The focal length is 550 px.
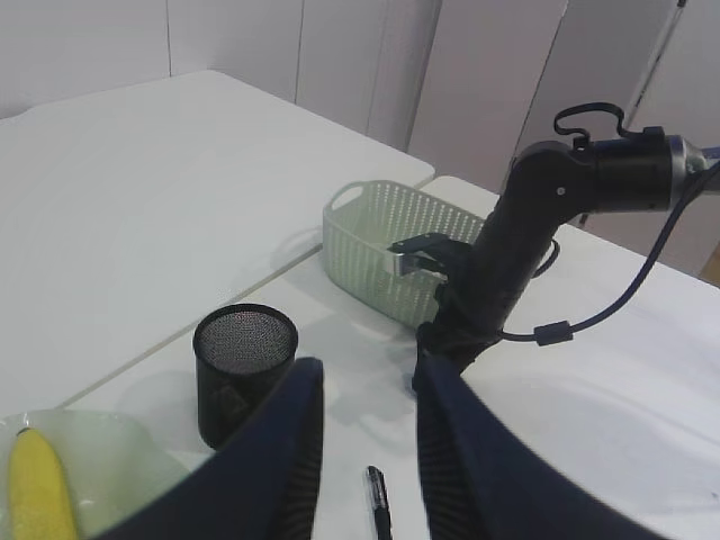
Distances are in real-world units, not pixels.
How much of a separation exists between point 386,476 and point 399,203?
370 mm

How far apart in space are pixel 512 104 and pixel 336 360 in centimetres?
160.0

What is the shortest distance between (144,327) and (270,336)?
7.34 inches

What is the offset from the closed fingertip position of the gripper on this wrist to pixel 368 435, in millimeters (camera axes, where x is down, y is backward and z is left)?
(140, -397, -5)

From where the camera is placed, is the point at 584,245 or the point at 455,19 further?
the point at 455,19

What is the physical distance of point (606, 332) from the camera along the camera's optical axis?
697 millimetres

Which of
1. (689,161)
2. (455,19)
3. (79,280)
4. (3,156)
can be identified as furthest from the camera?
(455,19)

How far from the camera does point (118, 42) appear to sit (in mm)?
1055

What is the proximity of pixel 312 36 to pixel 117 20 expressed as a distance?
58.9 cm

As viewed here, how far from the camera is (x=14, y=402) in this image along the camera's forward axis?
0.491 m

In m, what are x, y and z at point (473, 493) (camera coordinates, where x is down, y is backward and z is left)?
(0.031, -0.071, -0.014)

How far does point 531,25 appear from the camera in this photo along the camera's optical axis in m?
1.807

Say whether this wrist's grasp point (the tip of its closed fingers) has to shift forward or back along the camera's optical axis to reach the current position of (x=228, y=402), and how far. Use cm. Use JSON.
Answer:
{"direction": "forward", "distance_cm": 32.1}

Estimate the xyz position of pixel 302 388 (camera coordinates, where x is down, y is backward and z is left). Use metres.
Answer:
(0.025, -0.101, 0.011)

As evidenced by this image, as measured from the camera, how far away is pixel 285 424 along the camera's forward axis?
8.9 cm

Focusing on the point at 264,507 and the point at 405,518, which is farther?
the point at 405,518

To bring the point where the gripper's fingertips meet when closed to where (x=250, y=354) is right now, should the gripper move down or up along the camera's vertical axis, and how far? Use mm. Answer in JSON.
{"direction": "down", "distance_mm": 55}

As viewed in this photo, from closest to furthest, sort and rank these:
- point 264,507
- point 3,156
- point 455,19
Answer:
point 264,507, point 3,156, point 455,19

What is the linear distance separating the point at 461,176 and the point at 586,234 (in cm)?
132.4

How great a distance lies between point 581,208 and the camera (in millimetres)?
424

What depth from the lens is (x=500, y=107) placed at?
1978 mm

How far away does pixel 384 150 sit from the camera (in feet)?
3.433

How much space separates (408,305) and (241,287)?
202 mm

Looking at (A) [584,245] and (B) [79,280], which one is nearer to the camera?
(B) [79,280]

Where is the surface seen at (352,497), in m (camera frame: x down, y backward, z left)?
(0.205, -0.466, 0.007)

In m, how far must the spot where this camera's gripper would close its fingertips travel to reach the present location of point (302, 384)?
0.023

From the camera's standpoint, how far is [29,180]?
77.8 cm
